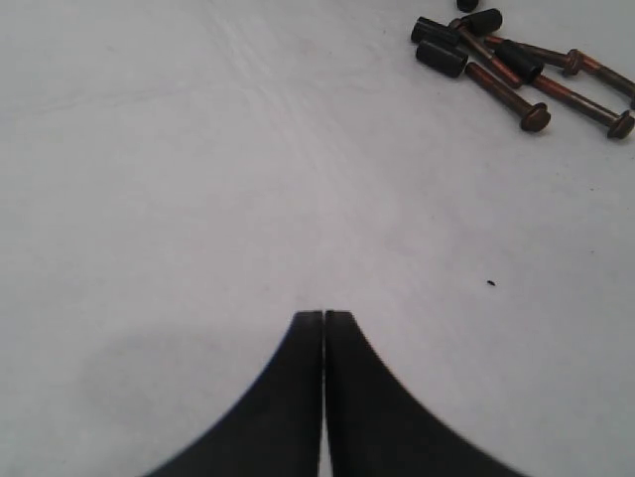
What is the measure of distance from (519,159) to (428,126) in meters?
0.059

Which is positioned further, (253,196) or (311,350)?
(253,196)

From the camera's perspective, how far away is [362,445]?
65 millimetres

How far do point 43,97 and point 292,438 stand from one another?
274 mm

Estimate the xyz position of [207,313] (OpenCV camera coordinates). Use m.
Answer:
(-0.047, 0.041, 0.208)

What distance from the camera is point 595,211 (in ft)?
0.929

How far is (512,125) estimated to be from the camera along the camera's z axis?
1.057 ft

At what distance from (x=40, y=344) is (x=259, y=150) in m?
0.141

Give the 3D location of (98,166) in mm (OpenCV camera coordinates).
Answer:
(-111, -26, 250)

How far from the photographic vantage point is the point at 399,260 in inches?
9.48

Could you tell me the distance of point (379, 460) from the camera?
6.1cm

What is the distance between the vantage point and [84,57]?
0.303 m

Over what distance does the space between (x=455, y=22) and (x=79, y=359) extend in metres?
0.330

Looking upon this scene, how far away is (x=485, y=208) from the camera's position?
27.2 centimetres

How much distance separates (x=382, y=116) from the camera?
1.015ft

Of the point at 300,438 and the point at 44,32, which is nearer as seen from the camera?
the point at 300,438

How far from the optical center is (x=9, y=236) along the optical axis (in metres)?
0.218

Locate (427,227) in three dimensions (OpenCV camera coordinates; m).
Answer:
(0.057, 0.005, 0.257)

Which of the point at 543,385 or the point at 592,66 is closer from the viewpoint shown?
the point at 543,385

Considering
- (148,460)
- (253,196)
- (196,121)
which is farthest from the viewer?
(196,121)

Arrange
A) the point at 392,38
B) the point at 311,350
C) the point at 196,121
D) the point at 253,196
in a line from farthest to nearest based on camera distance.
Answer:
the point at 392,38
the point at 196,121
the point at 253,196
the point at 311,350

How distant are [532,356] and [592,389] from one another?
0.089 feet

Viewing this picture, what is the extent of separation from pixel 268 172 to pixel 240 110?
5.2 cm
